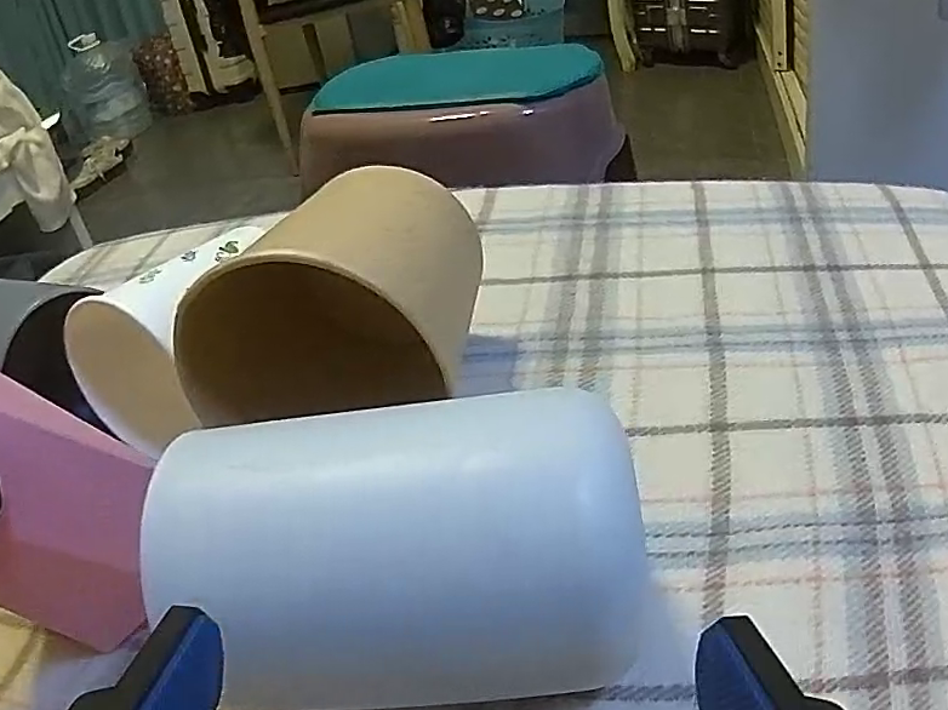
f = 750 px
### If a grayscale depth render shows close things white and distant things black, which would be whiter, the white cup at column 438, row 550 or the brown paper cup at column 350, row 310?
the white cup

### In a depth map coloured red for near and blue for far, would the white cup at column 438, row 550 be bluer than the brown paper cup at column 350, row 310?
no

